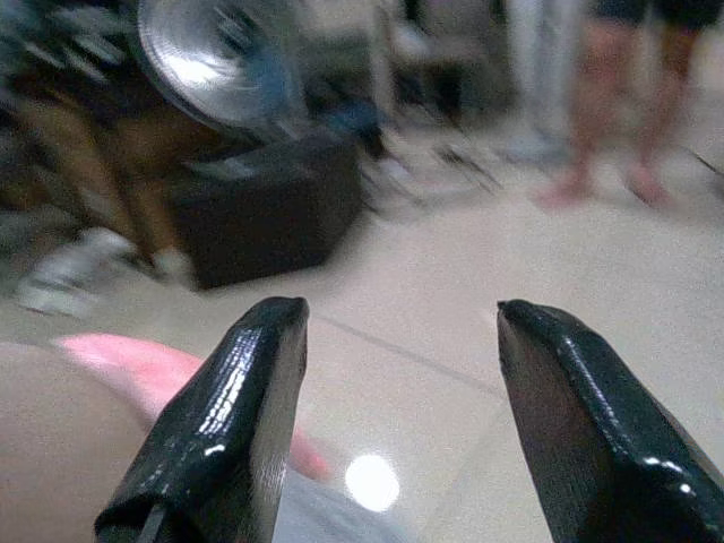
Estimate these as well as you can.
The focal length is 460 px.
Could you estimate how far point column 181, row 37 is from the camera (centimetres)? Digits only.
98.4
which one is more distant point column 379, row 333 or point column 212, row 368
point column 379, row 333
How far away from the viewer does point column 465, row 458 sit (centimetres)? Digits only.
75.2
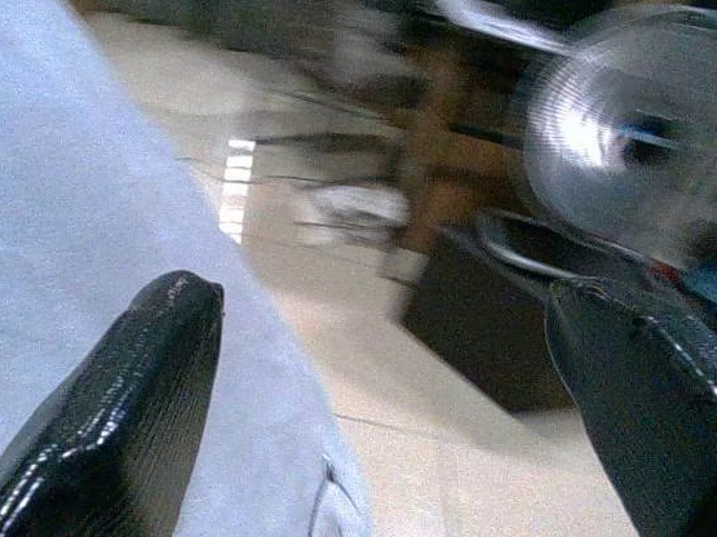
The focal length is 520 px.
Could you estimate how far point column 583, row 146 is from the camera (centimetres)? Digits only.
93.0
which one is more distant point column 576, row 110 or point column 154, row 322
point column 576, row 110
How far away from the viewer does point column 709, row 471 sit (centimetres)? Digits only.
6.4
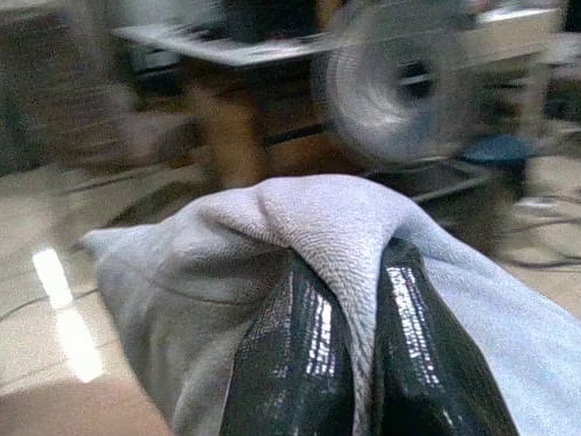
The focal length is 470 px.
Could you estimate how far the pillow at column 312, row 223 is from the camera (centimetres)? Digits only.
8.3
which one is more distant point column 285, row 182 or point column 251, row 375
point column 285, row 182
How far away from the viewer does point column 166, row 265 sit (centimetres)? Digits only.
13.9
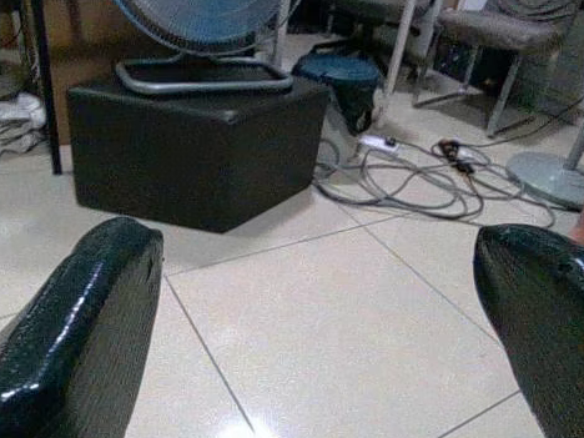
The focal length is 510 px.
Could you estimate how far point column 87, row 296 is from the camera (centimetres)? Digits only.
6.7
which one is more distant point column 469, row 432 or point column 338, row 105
point column 338, row 105
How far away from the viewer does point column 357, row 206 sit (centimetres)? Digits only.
128.4
